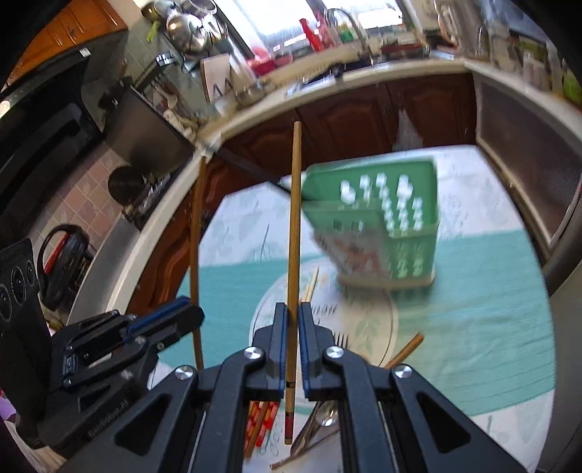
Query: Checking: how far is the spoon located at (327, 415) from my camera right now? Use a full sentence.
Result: The distance between the camera and the spoon located at (327, 415) comes out to 18.7 cm.
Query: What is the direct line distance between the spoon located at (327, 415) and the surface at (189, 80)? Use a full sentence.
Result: As the crow flies, the spoon located at (327, 415) to the surface at (189, 80) is 132.3 cm.
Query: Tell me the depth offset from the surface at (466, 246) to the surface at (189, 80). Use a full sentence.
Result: Behind the surface at (466, 246), at a greater camera distance, sits the surface at (189, 80), by 56.9 cm.
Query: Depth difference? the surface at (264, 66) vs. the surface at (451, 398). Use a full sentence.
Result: In this image, the surface at (264, 66) is behind the surface at (451, 398) by roughly 90.2 cm.
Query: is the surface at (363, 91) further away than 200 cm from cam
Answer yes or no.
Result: no
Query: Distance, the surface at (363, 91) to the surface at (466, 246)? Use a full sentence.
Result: A string stretched from the surface at (363, 91) to the surface at (466, 246) would measure 71.2 cm.
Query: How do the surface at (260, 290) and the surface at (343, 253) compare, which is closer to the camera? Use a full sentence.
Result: For the surface at (260, 290) versus the surface at (343, 253), closer to the camera is the surface at (343, 253).
